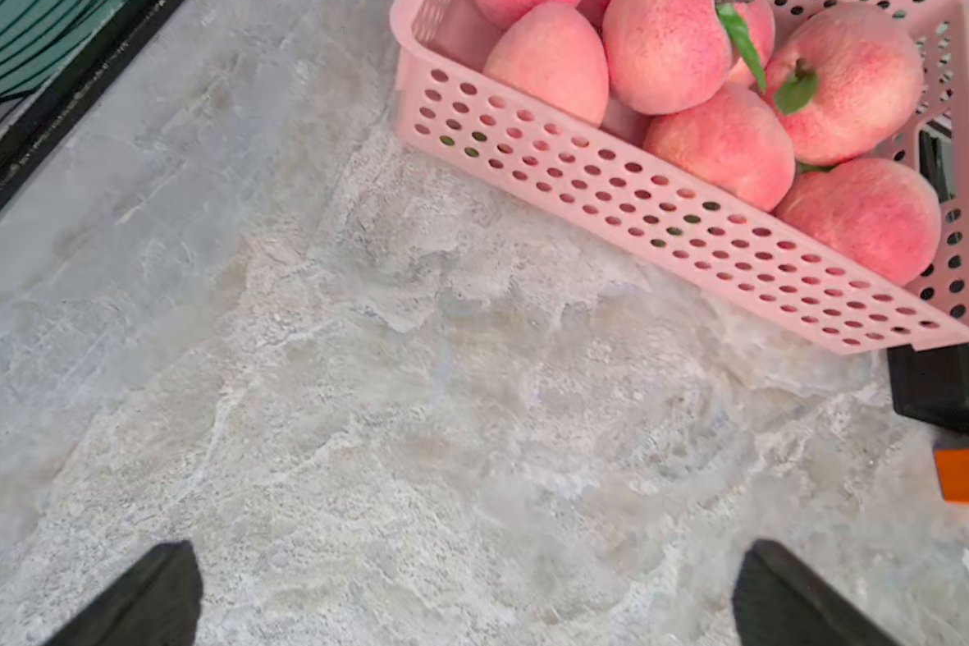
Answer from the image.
What's the distance between the gripper's fingertips and the pink peach near (726, 139) in centimetres? Tell me briefly.
Answer: 27.5 cm in a straight line.
